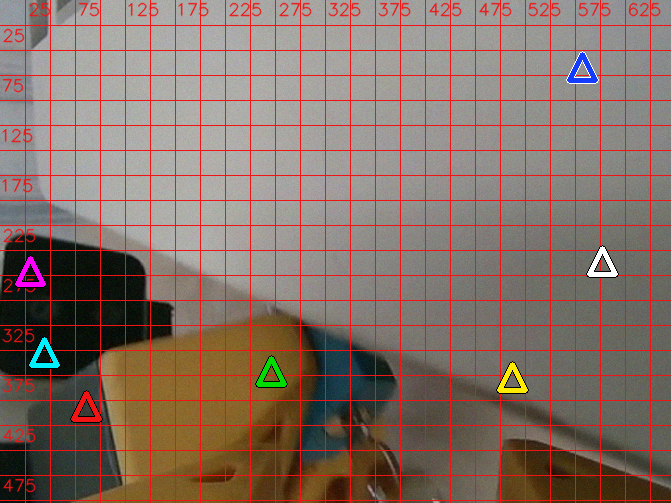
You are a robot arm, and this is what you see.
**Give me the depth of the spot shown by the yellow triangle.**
Roughly 7.7 cm.

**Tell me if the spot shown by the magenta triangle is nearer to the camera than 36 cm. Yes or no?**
Yes.

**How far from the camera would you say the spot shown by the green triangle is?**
Roughly 10.7 cm.

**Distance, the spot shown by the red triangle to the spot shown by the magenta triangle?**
Roughly 7.4 cm.

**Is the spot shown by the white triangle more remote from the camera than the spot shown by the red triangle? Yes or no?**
No.

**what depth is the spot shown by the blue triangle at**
Roughly 6.6 cm.

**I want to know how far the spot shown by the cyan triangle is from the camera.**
Roughly 17.2 cm.

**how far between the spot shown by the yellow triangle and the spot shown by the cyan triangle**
Roughly 13.9 cm.

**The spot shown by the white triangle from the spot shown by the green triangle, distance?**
Roughly 6.1 cm.

